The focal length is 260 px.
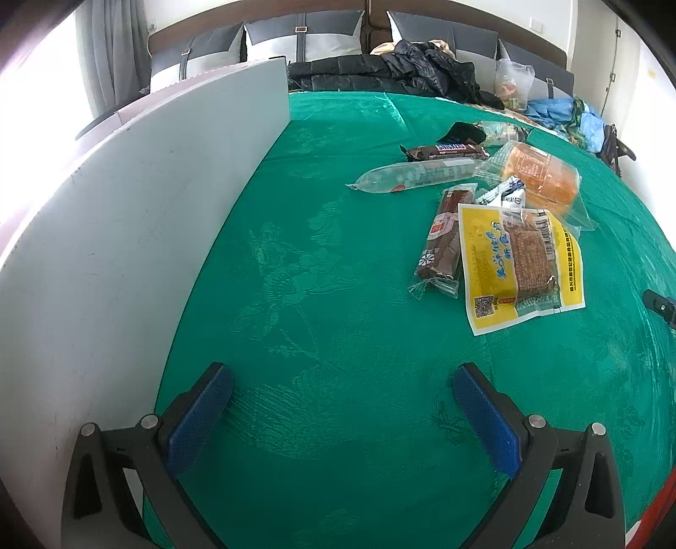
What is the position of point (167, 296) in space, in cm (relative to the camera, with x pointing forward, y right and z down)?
(11.3, -8.9, 0.4)

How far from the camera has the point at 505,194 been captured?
131 mm

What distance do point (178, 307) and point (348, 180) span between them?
0.157 meters

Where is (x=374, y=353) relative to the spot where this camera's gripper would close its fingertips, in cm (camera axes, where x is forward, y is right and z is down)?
(-1.4, 1.5, -0.5)

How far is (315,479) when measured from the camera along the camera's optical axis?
0.275 ft

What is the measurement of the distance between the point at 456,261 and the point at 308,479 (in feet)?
0.418

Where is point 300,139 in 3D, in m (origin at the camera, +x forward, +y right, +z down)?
(0.254, -0.045, -0.166)

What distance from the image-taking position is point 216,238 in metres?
0.161

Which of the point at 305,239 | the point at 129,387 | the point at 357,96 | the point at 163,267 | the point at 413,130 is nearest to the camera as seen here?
the point at 129,387

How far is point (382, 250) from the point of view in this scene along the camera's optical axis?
0.502ft

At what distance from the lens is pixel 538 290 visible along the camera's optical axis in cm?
12.4

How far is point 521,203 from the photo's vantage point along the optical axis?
0.417 ft

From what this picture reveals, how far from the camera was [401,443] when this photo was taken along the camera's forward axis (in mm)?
92

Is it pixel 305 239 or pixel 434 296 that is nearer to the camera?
pixel 434 296

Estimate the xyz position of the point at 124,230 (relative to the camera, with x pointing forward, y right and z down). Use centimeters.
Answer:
(7.7, -8.9, -2.4)

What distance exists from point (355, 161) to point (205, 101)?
0.144 metres

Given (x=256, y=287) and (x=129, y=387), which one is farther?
(x=256, y=287)

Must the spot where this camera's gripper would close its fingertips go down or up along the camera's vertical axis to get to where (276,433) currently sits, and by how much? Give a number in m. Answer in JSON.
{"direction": "down", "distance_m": 0.026}

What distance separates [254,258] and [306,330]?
5.8cm

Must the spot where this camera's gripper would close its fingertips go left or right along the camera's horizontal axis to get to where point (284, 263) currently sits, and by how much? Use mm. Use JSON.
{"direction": "left", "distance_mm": 32}

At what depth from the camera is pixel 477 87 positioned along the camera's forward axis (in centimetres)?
71.7

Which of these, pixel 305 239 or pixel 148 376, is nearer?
pixel 148 376

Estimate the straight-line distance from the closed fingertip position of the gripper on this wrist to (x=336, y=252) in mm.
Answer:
60

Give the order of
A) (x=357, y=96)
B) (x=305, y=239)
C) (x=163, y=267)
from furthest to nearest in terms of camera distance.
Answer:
1. (x=357, y=96)
2. (x=305, y=239)
3. (x=163, y=267)

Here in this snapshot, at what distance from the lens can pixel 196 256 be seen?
0.454ft

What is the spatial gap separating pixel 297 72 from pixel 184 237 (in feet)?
3.033
